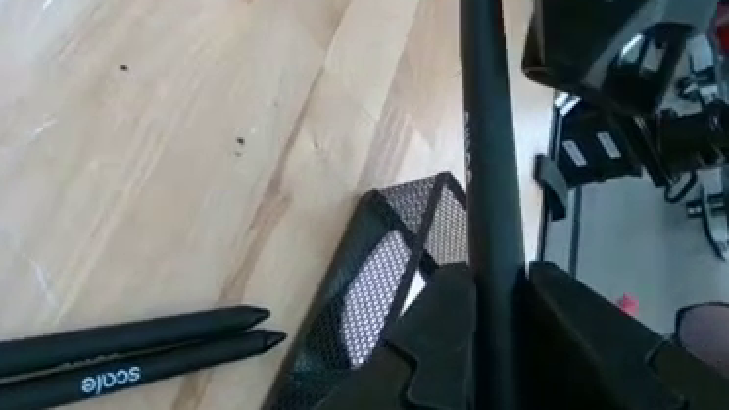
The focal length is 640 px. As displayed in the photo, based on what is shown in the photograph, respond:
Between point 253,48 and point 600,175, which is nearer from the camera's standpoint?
point 253,48

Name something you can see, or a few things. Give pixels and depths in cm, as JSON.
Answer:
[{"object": "thin black pen", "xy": [486, 187], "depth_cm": 11.1}]

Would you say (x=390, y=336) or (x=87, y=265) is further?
(x=87, y=265)

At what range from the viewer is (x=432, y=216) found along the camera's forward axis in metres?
0.280

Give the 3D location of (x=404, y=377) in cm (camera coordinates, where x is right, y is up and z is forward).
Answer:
(0.4, -1.8, 6.8)

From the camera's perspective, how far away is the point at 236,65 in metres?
0.279

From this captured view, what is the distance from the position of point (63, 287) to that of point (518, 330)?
16.2 cm

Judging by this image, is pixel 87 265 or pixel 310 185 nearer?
pixel 87 265

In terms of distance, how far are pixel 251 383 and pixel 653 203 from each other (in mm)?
3853

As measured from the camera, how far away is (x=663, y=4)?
160mm

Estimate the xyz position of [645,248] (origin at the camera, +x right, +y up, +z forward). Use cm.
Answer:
(156.3, -24.3, 338.2)

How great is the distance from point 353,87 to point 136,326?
172 millimetres

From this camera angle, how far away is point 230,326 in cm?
24.4

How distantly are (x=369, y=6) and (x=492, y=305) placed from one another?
0.296 m

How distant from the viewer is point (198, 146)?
0.840 ft

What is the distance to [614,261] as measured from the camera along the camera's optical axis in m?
2.956

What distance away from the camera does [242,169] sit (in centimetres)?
27.0

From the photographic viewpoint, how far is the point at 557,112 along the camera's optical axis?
1.828 feet
